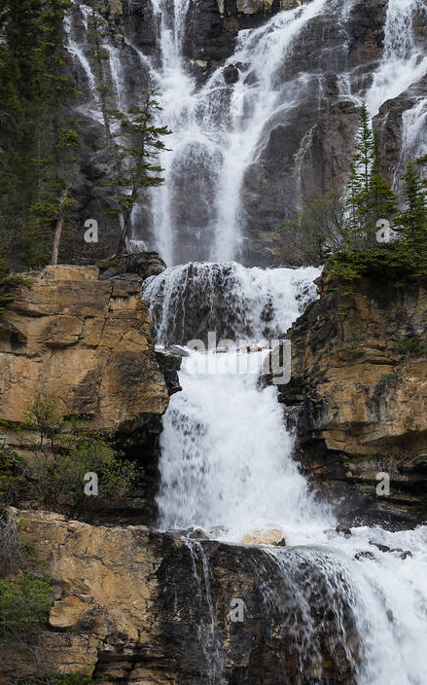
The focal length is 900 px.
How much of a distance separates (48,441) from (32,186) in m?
16.5

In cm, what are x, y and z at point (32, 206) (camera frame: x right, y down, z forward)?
(-631, -470, 3206)

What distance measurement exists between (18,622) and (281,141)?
31.3 m

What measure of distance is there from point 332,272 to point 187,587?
11.6 metres

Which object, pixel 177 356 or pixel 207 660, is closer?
pixel 207 660

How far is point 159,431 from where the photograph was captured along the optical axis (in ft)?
78.2

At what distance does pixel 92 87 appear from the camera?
1825 inches

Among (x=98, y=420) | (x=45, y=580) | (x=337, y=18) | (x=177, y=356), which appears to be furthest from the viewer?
(x=337, y=18)

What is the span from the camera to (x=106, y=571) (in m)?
17.4

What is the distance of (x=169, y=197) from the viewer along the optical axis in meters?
41.1

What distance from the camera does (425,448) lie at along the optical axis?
24815mm

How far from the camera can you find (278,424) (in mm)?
25747

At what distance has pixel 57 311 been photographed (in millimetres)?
23538

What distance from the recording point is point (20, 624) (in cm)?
1612

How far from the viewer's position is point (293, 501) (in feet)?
80.4

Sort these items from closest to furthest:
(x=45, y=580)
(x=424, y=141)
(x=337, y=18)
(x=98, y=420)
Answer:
(x=45, y=580)
(x=98, y=420)
(x=424, y=141)
(x=337, y=18)

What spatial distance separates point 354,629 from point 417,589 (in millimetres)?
1739

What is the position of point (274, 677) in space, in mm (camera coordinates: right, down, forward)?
(1196, 6558, 17205)

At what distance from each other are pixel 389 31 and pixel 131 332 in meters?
29.4

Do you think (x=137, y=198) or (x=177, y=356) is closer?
(x=177, y=356)

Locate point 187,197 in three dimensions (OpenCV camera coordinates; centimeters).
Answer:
(-117, -651, 4122)

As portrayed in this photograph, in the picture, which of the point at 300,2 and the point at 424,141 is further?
the point at 300,2

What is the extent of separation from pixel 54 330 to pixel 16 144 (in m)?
15.7
